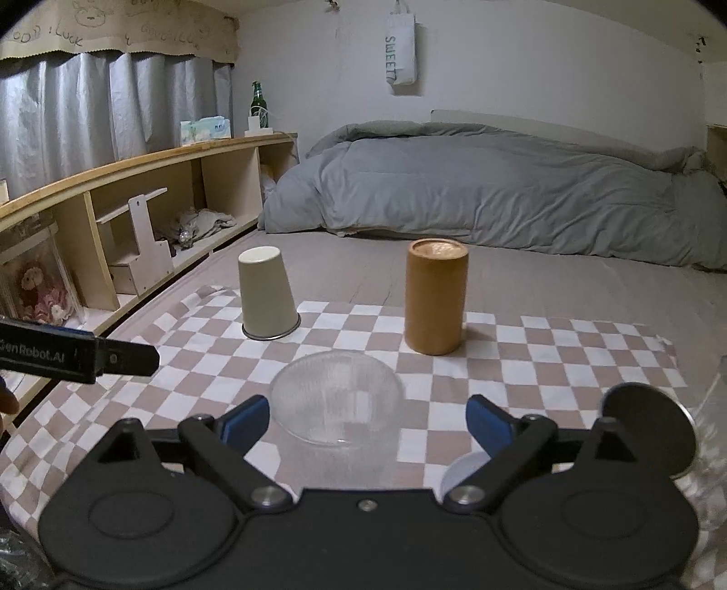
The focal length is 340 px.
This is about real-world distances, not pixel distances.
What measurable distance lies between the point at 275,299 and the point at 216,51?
132.5 cm

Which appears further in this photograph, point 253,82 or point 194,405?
point 253,82

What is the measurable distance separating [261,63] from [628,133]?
1.628m

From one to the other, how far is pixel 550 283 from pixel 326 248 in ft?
1.975

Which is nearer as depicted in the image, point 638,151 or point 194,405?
point 194,405

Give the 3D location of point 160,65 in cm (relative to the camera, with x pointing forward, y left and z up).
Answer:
(76.6, 73.8, 87.9)

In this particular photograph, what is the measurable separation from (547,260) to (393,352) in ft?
2.264

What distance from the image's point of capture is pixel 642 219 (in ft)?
2.744

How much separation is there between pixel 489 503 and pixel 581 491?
0.064ft

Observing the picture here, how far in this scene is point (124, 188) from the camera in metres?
0.707

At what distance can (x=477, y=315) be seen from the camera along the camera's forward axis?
1.519 ft

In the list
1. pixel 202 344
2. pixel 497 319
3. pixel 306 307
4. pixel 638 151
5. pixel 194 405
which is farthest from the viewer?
pixel 638 151

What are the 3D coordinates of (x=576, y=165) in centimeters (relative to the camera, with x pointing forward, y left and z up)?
(96.6, -74.2, 53.8)

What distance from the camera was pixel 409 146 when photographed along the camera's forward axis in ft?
3.456

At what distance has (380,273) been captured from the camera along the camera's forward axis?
79.2 cm

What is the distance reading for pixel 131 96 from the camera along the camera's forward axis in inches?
27.43

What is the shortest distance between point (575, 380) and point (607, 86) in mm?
1403

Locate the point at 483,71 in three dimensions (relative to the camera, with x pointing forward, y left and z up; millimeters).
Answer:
(1021, -442, 959)

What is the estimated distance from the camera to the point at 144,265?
0.609 meters

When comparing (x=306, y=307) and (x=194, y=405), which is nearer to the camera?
(x=194, y=405)

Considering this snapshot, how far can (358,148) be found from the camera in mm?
1061

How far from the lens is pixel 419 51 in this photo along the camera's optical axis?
40.30 inches

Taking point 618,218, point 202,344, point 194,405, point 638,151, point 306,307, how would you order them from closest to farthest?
point 194,405 < point 202,344 < point 306,307 < point 618,218 < point 638,151
